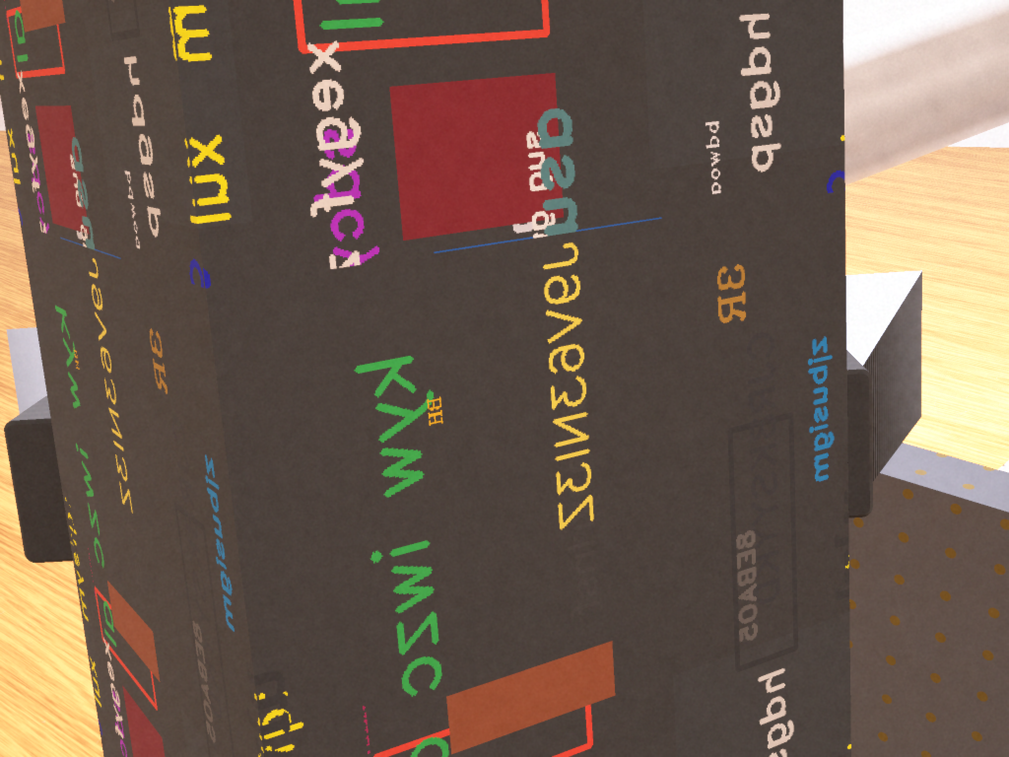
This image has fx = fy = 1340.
For the surface at (678,171) and the surface at (265,37), whose distance to the camera is larger?
surface at (678,171)
How far would I have to move to get from the surface at (851,0) to the surface at (958,206) in a straight line? I need it in cm. Digits only.
82.5
How far away from the viewer does the surface at (958,206) sit? I need it in cm. Digits only.
343.8
How much distance separates the camera from the surface at (205,688)? I need it in cm. Digits only.
12.6
Range to the surface at (384,410)? I need it in cm. Digits only.
11.4
At what distance from the camera does the surface at (625,550) appear? I need it in cm. Digits only.
13.0
